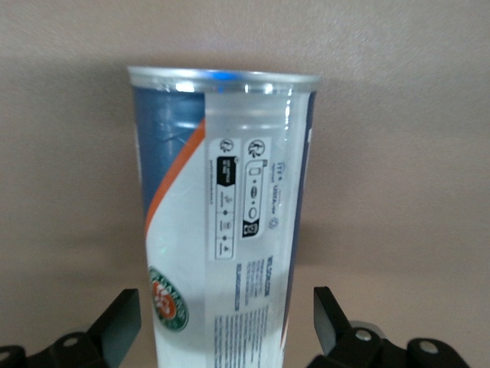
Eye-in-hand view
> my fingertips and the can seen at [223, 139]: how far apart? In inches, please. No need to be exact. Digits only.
4
